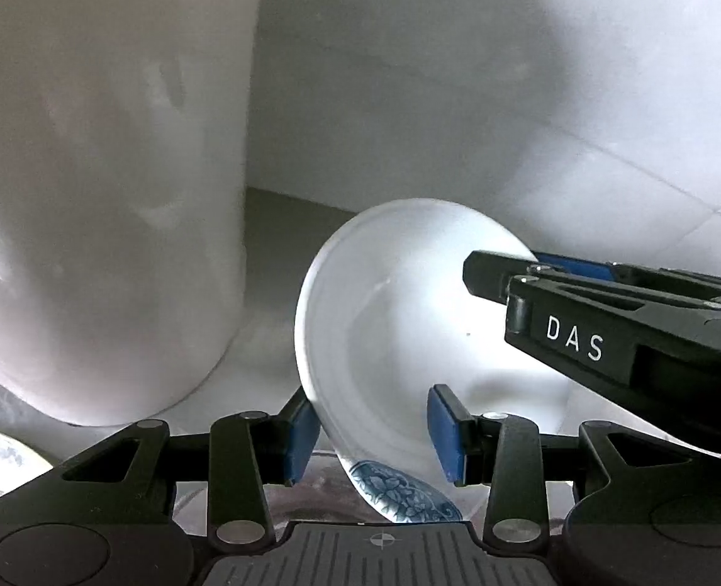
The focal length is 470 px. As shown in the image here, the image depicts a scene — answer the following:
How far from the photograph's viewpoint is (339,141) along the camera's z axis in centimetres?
19.2

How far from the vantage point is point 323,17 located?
5.27 inches

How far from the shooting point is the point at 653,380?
0.280 feet

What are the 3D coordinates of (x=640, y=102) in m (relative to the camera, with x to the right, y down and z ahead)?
(0.117, -0.079, 0.158)

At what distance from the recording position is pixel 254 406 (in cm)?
20.8

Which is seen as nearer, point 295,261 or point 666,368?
point 666,368

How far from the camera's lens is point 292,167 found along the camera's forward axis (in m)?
0.210

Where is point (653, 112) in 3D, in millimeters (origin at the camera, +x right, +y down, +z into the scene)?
(126, -77, 161)

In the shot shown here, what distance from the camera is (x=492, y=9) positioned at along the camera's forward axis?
0.128m

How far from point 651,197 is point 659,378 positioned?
0.580 ft

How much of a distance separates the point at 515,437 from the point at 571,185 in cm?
16.8

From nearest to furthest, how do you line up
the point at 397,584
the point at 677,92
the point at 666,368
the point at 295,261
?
the point at 397,584 → the point at 666,368 → the point at 677,92 → the point at 295,261

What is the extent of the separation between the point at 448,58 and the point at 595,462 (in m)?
0.137

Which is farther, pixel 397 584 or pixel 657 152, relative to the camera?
pixel 657 152

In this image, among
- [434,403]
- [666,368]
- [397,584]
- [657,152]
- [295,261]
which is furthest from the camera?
[295,261]

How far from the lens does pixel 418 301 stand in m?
0.173

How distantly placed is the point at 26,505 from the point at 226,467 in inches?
1.52

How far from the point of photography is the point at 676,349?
7.9 cm

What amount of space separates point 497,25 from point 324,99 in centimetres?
7.2

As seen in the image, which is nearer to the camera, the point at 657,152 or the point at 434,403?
the point at 434,403

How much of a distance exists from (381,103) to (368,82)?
1.2 centimetres

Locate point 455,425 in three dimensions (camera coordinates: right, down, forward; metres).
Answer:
(0.022, 0.031, 0.104)

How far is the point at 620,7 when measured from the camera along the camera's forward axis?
119 mm
